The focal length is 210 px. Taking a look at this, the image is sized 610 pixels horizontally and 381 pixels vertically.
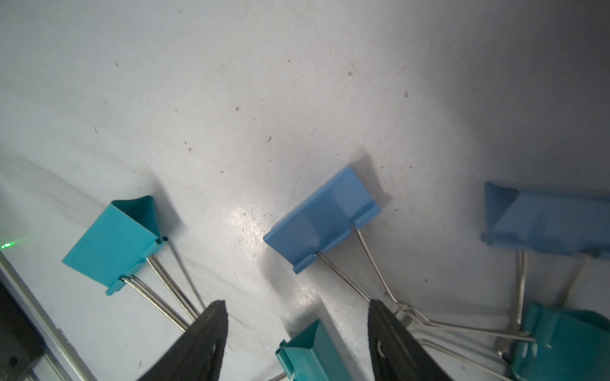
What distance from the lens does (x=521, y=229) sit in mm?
87

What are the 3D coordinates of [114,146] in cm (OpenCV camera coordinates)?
(-11.1, -2.5, 13.0)

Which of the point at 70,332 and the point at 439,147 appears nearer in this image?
the point at 439,147

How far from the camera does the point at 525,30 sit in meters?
0.088

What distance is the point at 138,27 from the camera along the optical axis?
4.71 inches

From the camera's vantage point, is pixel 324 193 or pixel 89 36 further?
pixel 89 36

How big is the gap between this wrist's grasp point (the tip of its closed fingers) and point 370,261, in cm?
4.2

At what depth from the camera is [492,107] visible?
9.2 centimetres

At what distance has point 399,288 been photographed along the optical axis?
0.107 m

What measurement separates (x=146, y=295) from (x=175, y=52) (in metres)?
0.138

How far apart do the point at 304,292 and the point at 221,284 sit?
0.049 meters

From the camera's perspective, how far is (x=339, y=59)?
3.98 inches

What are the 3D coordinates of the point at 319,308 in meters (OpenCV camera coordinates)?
(0.012, 0.060, 0.116)

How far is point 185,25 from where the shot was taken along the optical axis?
4.49 inches

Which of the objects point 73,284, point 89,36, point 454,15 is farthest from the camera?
point 73,284

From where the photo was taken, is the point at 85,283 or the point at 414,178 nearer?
the point at 414,178

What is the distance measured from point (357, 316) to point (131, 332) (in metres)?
0.148

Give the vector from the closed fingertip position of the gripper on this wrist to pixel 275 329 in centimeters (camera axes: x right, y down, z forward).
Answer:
(-1.3, 2.3, 2.7)

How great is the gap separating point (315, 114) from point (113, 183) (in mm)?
129

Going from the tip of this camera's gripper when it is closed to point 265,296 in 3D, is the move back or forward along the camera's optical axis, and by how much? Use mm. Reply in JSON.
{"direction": "forward", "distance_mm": 26}

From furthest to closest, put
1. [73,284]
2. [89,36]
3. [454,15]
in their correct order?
[73,284], [89,36], [454,15]

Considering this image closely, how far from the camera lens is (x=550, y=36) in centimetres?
8.6

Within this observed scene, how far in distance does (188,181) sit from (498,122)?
15.4 centimetres

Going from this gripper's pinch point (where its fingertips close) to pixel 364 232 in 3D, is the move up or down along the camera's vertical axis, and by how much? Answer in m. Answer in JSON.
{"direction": "up", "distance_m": 0.031}

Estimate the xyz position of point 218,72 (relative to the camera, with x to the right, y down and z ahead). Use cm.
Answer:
(-4.2, -5.8, 11.3)

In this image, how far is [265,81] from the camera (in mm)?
108

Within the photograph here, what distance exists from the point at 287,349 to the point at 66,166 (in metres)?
0.173
